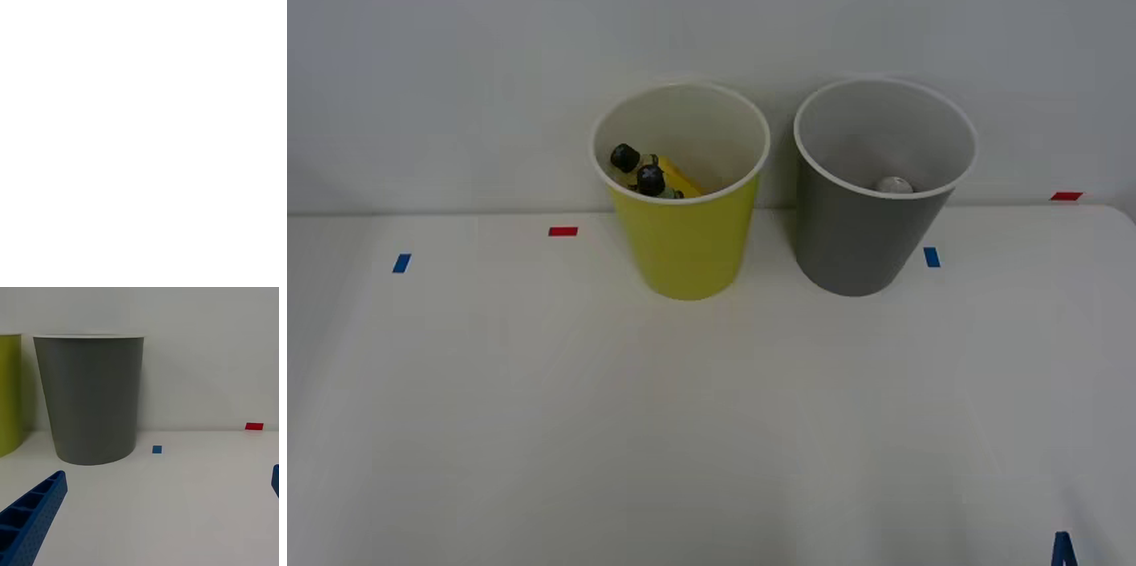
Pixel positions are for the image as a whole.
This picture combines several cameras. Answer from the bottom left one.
Query: Can you tell whether the gray bin at x=89, y=398 is broader than 38 cm? Return JSON.
Result: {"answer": false}
Query: Say the depth of the gray bin at x=89, y=398. Measure in centimeters. Return JSON.
Result: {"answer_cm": 46.7}
